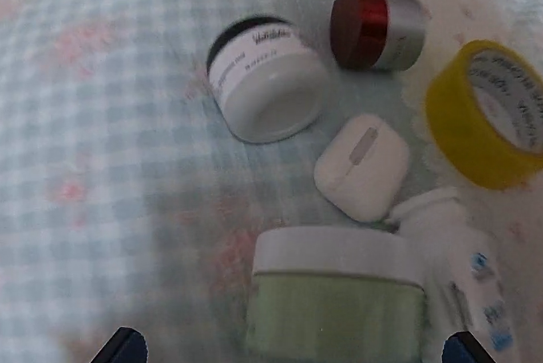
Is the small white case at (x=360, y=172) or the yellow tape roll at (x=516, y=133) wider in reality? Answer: the yellow tape roll
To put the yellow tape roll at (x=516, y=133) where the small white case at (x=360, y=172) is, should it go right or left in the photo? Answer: left
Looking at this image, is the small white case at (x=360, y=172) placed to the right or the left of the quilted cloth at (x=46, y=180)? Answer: right
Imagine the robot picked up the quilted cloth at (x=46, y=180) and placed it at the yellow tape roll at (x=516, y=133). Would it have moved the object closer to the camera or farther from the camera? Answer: farther
